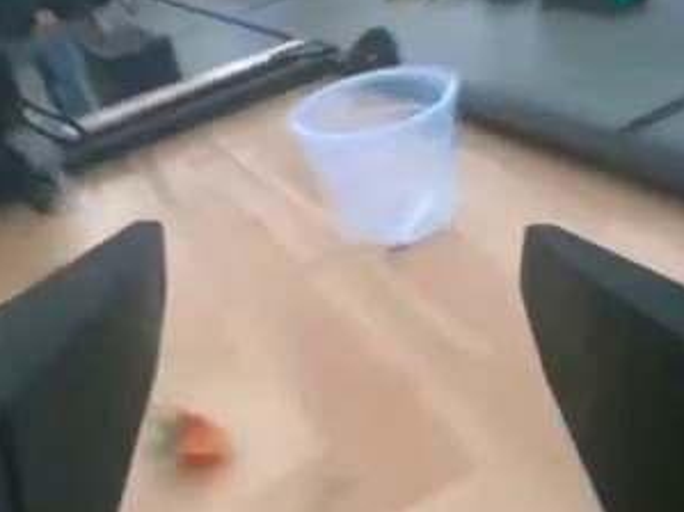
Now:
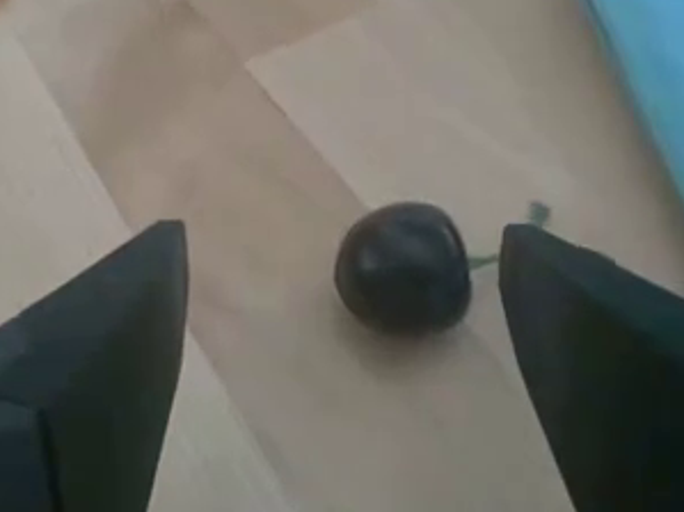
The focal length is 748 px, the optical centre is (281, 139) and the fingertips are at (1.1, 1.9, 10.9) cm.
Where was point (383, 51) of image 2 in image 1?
[484, 509]
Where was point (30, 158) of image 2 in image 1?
out of view
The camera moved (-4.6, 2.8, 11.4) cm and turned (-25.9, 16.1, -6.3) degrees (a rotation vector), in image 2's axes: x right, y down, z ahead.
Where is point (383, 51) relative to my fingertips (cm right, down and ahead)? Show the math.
Same point in image 1: (484, 509)
Lens distortion: small
Without the rotation = (484, 509) rotated by (25.9, -16.1, 6.3) degrees = (238, 145)
Disparity in x = 238 - 383 = -145 px
Pixels from centre = 238 - 281 = -43 px
Depth = (focal length * move right - pixels from centre * move ahead) / disparity = (748 * (-4.6) - (-43) * 11.4) / (-145) = (-3440.8 - (-490.2)) / (-145) = -2950.6 / (-145) = 20.3 cm
Right of the camera = (x - centre x) * depth / focal length = (383 - 281) * 20.3 / 748 = 2.8 cm
Down from the camera = (y - centre y) * depth / focal length = (51 - 139) * 20.3 / 748 = -2.4 cm
From the fingertips = (right, down, depth) - fingertips = (2.8, -2.4, 20.3) - (1.1, 1.9, 10.9) = (1.7, -4.3, 9.4) cm
If I closed now, would that point be between the fingertips? no
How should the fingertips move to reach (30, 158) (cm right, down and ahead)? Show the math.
Same point in image 1: out of view, so can't triangulate
Depth: about 17.8 cm
Right of the camera = (x - centre x) * depth / focal length = (30 - 281) * 17.8 / 748 = -6.0 cm
Down from the camera = (y - centre y) * depth / focal length = (158 - 139) * 17.8 / 748 = 0.5 cm
From the fingertips = (right, down, depth) - fingertips = (-6.0, 0.5, 17.8) - (1.1, 1.9, 10.9) = (-7.1, -1.4, 6.9) cm
If I closed now, would that point be between the fingertips? no
